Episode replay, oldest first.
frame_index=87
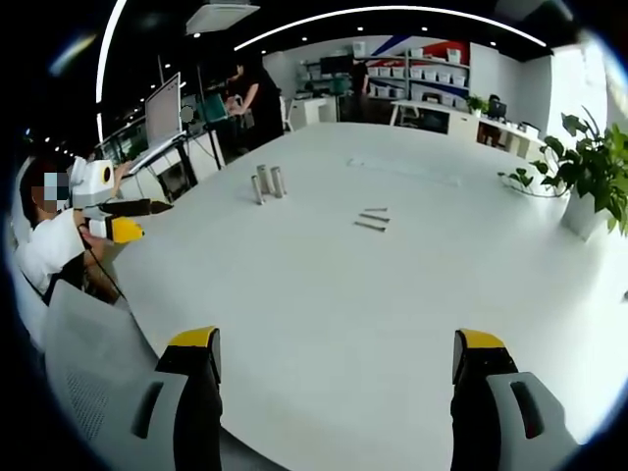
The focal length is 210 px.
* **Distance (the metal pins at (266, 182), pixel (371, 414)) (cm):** 44.5
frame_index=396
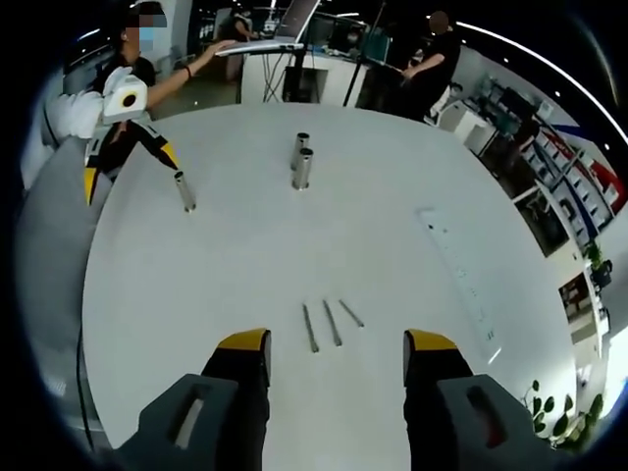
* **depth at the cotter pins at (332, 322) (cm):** 21.1
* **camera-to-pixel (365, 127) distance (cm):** 50.3
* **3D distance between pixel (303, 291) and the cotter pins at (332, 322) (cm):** 4.8
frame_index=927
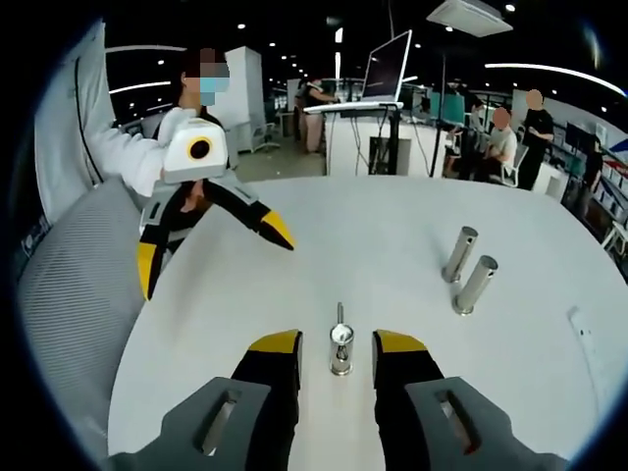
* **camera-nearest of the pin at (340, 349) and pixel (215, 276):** pin at (340, 349)
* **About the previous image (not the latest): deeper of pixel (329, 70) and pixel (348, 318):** pixel (329, 70)
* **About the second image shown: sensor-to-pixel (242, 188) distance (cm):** 28.7
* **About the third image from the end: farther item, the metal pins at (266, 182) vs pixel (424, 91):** pixel (424, 91)
